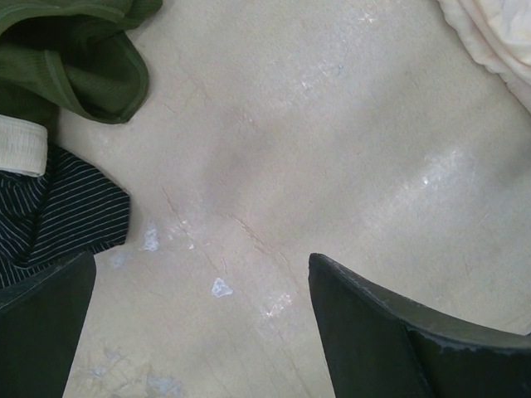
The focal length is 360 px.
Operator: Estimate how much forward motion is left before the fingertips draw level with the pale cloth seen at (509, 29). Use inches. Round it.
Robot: Approx. 5 in.
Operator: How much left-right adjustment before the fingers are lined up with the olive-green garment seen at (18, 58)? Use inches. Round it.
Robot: 5 in left.
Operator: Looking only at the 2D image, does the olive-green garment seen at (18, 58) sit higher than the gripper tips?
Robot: Yes.
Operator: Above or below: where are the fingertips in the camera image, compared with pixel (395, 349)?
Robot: Above.
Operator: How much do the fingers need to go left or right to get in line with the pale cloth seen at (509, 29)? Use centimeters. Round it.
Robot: 18 cm right.
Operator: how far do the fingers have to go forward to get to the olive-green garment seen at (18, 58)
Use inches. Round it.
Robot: Approx. 5 in.
